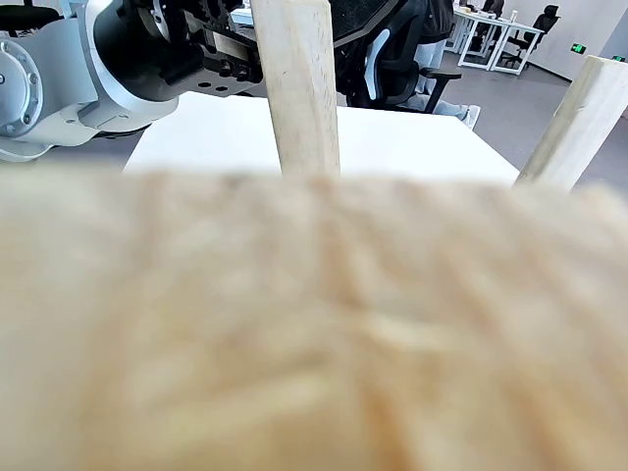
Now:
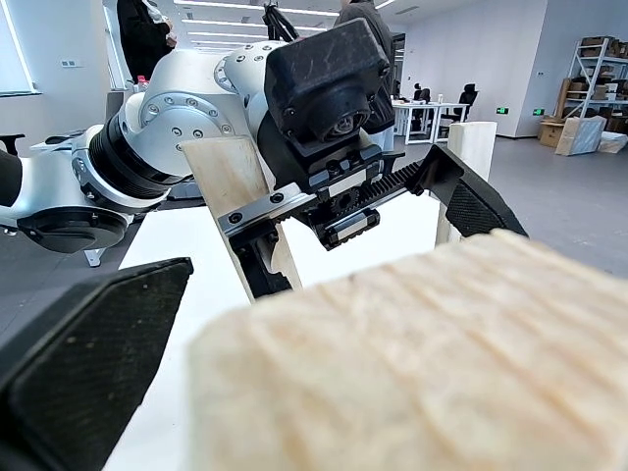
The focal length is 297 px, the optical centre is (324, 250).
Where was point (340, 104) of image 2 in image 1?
out of view
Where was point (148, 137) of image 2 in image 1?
out of view
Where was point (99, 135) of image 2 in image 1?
out of view
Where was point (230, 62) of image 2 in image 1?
out of view
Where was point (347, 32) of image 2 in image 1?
out of view
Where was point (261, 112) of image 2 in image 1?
out of view
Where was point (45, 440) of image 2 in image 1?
on the gripper
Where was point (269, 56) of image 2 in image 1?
out of view
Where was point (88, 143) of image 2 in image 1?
out of view
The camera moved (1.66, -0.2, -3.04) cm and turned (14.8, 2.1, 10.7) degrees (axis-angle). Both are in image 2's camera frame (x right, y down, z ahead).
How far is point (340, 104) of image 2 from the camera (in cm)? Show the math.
In image 1: out of view, so can't triangulate
Depth: about 10.0 cm
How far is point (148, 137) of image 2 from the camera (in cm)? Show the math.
In image 1: out of view, so can't triangulate
Depth: about 19.6 cm
